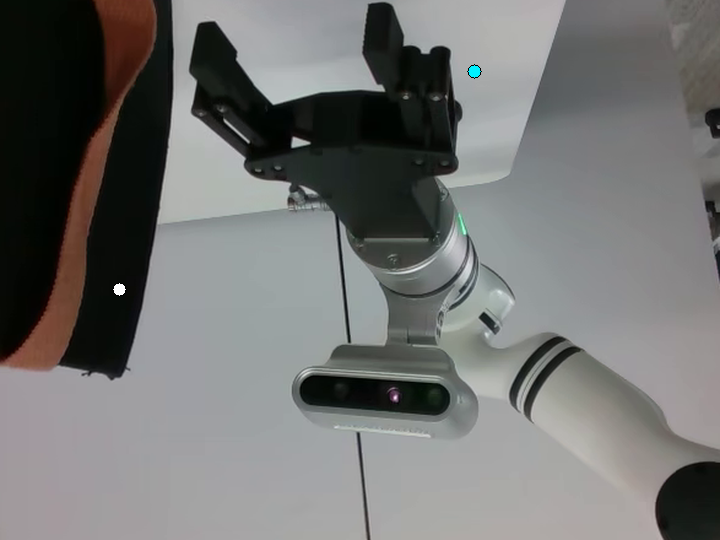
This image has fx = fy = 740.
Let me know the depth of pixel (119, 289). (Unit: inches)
10.3 inches

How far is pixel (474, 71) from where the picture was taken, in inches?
22.9 inches

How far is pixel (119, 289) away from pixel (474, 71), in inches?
15.7 inches

